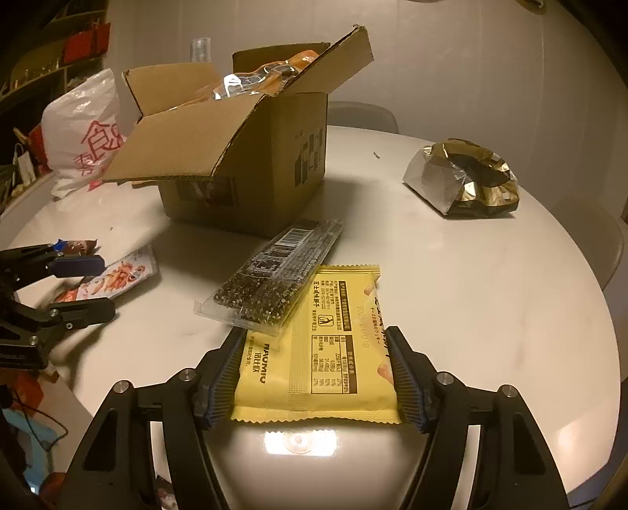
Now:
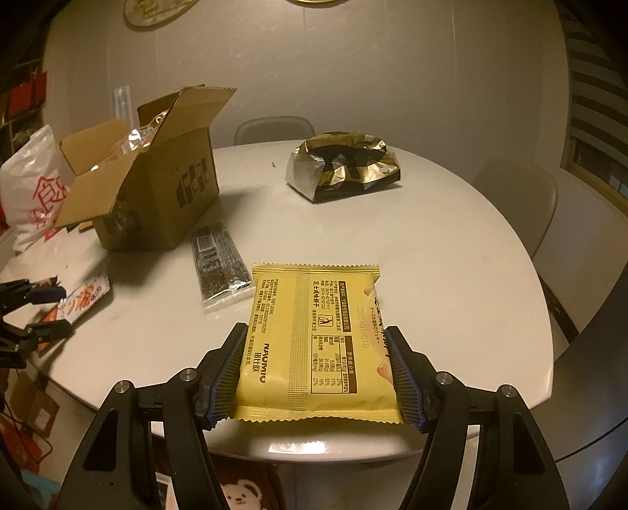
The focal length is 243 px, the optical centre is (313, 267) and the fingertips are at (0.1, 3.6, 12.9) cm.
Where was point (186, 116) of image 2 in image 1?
[332, 69]
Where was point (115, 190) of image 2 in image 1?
[223, 142]
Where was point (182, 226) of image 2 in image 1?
[291, 210]
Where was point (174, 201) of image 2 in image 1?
[292, 175]
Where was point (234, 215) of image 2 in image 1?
[352, 209]
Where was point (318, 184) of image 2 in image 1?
[455, 198]
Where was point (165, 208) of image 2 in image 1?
[282, 182]
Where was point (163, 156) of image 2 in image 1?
[288, 112]
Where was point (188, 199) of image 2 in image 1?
[303, 177]
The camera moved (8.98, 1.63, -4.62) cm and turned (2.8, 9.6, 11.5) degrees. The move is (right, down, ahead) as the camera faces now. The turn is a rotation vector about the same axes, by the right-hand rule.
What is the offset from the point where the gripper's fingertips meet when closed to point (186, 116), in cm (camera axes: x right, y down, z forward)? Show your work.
In image 1: (332, 69)
Lens distortion: too large to triangulate
Depth by eye ≈ 18.5 cm
Right of the camera ≈ -12.8 cm
Down from the camera ≈ -15.3 cm
From the fingertips = (right, down, depth) - fingertips = (-12.8, -15.3, 18.5) - (0.1, 3.6, 12.9) = (-12.9, -18.9, 5.6) cm
If I closed now, would that point be between the fingertips? no
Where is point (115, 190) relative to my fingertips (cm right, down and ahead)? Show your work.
In image 1: (223, 142)
Lens distortion: too large to triangulate
Depth by eye ≈ 14.4 cm
Right of the camera ≈ -16.5 cm
Down from the camera ≈ -6.5 cm
From the fingertips = (right, down, depth) - fingertips = (-16.5, -6.5, 14.4) - (0.1, 3.6, 12.9) = (-16.6, -10.1, 1.5) cm
If I closed now, would that point be between the fingertips? no
